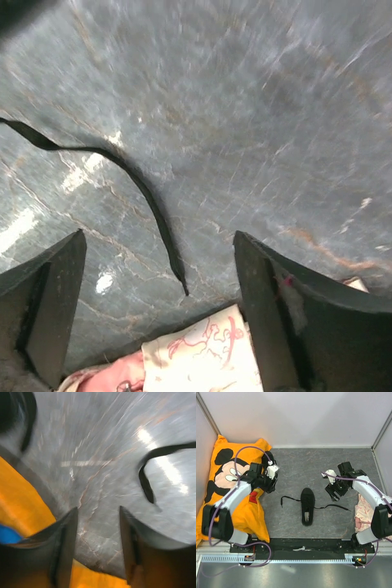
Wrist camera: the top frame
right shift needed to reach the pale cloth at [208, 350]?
Yep
